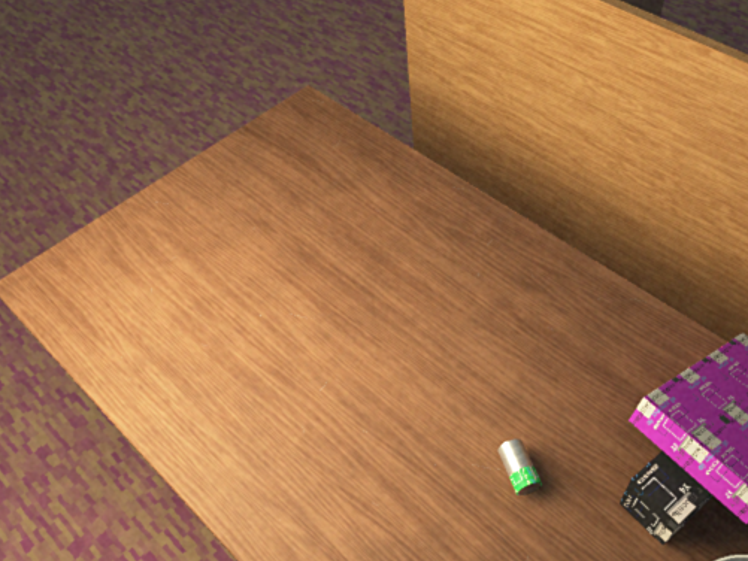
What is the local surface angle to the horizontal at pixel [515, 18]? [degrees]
~90°
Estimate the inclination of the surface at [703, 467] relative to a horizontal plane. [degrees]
~68°
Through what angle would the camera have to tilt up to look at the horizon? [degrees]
~51°
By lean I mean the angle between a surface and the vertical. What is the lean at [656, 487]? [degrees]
~89°
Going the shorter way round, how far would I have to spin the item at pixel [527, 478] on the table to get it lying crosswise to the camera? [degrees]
~74°
